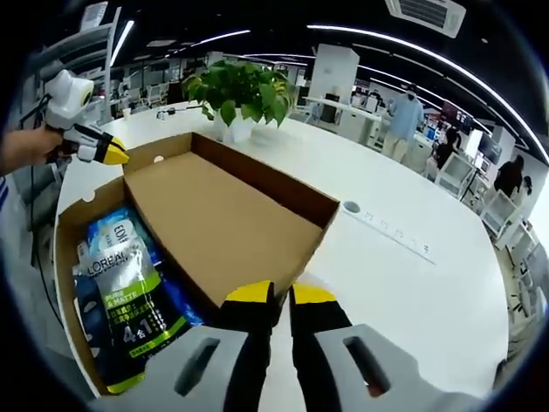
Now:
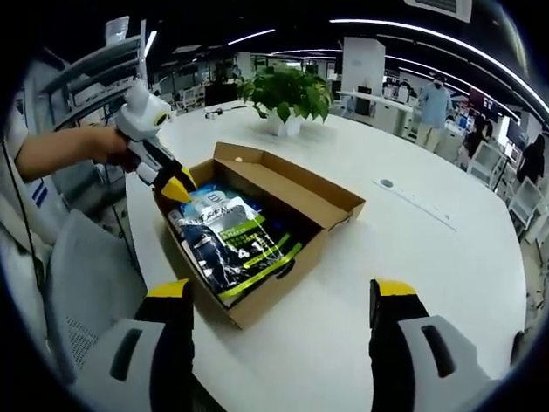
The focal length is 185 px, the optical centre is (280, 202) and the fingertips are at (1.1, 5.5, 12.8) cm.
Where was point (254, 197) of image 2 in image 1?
[154, 240]
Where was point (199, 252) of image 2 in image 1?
[86, 321]
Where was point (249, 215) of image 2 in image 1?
[141, 271]
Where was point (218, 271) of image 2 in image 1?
[104, 353]
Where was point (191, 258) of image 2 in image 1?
[81, 326]
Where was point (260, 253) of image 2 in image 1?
[149, 339]
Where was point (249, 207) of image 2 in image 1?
[146, 256]
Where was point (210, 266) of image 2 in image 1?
[96, 345]
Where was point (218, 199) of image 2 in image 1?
[123, 234]
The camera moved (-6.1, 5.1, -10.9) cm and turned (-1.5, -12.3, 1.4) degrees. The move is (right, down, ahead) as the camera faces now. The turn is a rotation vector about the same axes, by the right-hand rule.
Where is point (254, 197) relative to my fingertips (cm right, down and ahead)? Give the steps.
In image 1: (154, 240)
Lens distortion: too large to triangulate
Estimated depth ~ 31.7 cm
Right of the camera ~ -4.5 cm
Down from the camera ~ -0.7 cm
Offset = (right, down, depth) - fingertips = (-4.5, -0.7, 31.7) - (1.1, 5.5, 12.8) = (-5.6, -6.2, 18.9) cm
Between the fingers? no
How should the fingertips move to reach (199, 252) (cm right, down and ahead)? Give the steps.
In image 1: (86, 321)
Lens distortion: too large to triangulate
Estimated depth ~ 21.7 cm
Right of the camera ~ -10.5 cm
Down from the camera ~ 6.6 cm
Offset = (right, down, depth) - fingertips = (-10.5, 6.6, 21.7) - (1.1, 5.5, 12.8) = (-11.6, 1.1, 8.9) cm
Between the fingers? no
